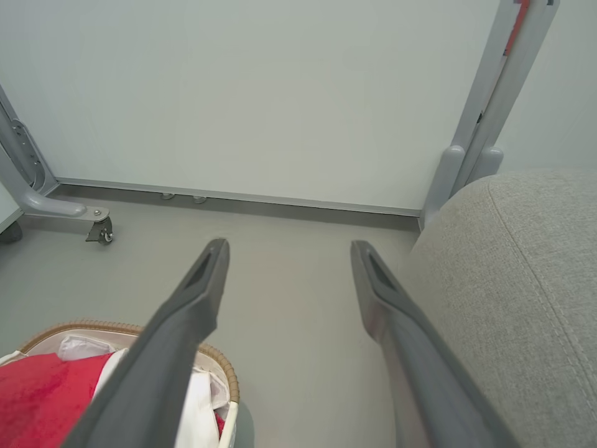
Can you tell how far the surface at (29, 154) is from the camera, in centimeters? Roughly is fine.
70 centimeters.
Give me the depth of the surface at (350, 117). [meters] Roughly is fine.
0.58 meters.
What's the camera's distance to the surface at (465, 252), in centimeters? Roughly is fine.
31 centimeters.
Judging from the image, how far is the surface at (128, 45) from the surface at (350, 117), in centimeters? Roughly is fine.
43 centimeters.
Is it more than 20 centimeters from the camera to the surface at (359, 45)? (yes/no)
Yes.
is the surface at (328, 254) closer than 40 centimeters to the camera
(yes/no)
No.
